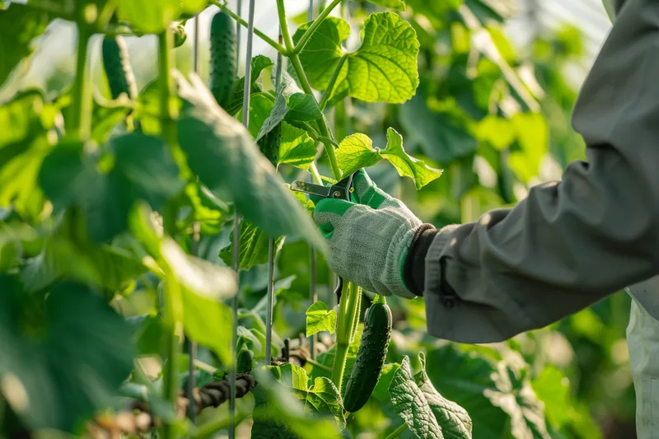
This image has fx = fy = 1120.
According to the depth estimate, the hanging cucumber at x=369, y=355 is 114.6 cm from the camera.
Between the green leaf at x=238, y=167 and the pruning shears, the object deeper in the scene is the pruning shears.
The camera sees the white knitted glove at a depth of 116.8 cm.
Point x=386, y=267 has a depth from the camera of 115.8 cm.
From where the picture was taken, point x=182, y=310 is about 81.1 cm away.
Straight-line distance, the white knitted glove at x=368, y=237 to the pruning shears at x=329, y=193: 6.2 cm.
